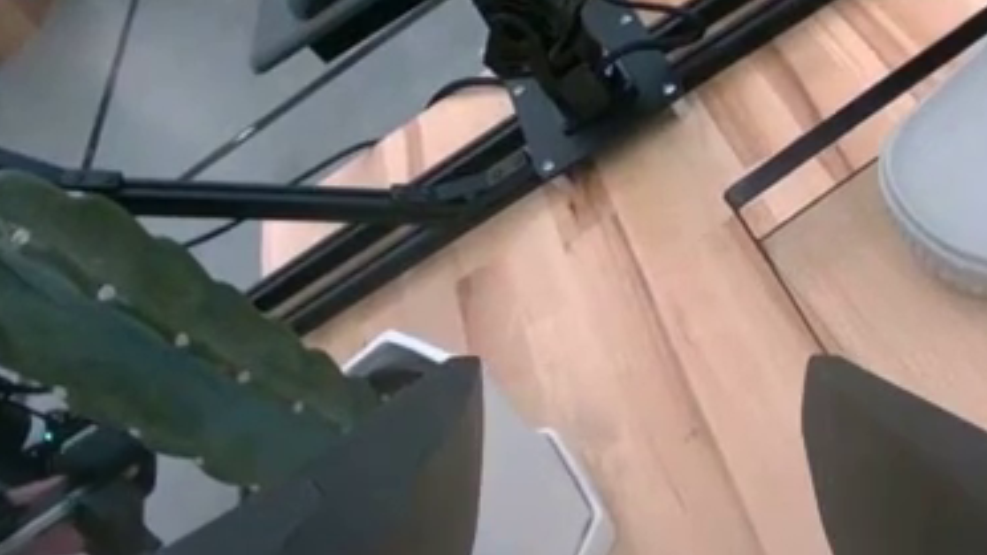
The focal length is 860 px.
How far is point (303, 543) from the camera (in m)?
0.060
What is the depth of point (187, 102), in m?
3.703
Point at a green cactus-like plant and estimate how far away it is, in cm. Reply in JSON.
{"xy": [88, 306], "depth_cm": 27.6}
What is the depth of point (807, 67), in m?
0.617
